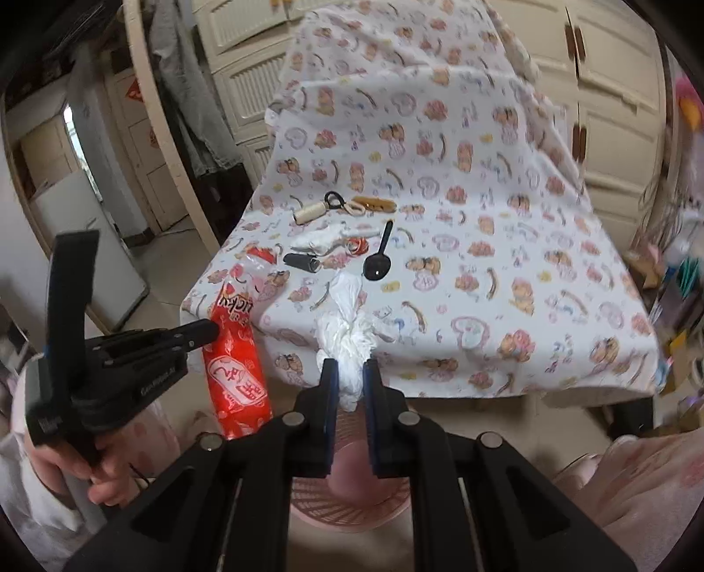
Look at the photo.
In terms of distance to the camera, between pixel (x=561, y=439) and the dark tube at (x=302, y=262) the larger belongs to pixel (x=561, y=439).
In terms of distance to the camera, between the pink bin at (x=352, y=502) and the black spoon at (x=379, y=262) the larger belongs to the pink bin.
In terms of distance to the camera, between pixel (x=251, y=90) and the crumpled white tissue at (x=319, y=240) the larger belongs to pixel (x=251, y=90).
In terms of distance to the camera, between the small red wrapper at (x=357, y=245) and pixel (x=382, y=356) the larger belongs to the small red wrapper at (x=357, y=245).
